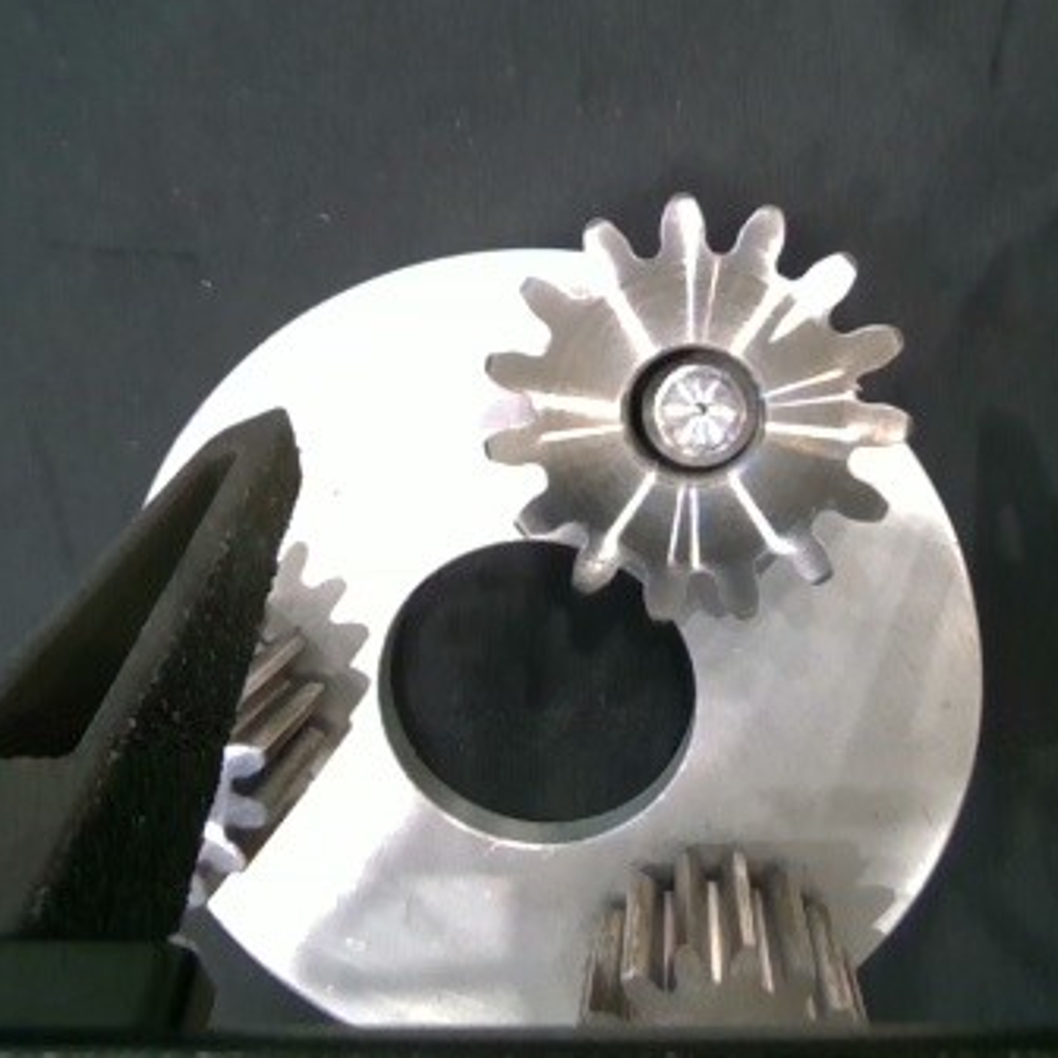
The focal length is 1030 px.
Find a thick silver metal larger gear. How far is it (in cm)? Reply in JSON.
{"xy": [694, 432], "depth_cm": 11.6}
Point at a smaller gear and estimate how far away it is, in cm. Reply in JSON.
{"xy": [716, 946], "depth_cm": 14.6}
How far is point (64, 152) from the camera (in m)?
0.159
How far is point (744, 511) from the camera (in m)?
0.117
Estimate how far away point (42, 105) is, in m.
0.158
